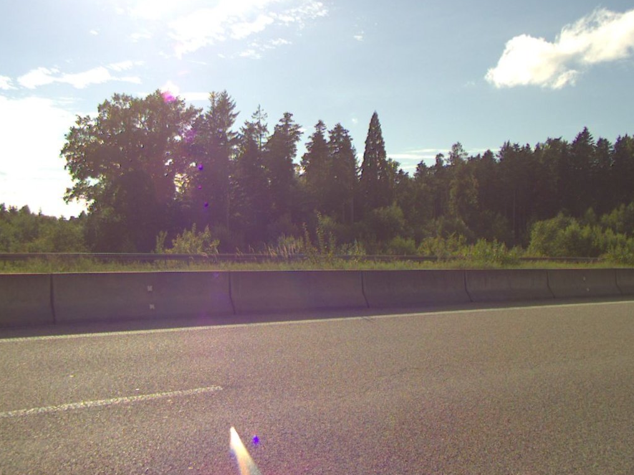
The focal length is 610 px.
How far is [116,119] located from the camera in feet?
231

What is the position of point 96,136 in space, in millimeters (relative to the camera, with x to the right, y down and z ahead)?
(-27888, -12489, 74745)

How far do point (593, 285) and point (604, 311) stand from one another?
20.2 feet

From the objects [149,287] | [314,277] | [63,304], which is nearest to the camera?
[63,304]

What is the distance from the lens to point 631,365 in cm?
848

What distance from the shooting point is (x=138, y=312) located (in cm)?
1048

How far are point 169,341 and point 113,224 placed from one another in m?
67.1

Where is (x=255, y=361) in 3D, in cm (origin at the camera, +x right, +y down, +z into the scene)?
(-73, 140, 721)

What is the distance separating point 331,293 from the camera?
1355cm

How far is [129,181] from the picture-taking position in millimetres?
69888

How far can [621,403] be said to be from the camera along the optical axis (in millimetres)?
6358

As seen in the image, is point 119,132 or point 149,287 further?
point 119,132

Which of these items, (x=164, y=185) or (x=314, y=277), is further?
(x=164, y=185)

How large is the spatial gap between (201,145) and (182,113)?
480 centimetres

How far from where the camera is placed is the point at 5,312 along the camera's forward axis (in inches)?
355

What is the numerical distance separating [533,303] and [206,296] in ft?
26.4

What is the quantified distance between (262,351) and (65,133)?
72.8m

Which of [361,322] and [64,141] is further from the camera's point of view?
[64,141]

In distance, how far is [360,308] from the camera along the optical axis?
1302cm

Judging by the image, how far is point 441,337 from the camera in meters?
9.74

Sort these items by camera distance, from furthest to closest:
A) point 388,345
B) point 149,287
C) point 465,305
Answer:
point 465,305 > point 149,287 > point 388,345

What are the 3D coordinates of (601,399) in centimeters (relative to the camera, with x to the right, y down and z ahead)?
(263, 147, 633)

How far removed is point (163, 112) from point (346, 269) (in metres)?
66.2
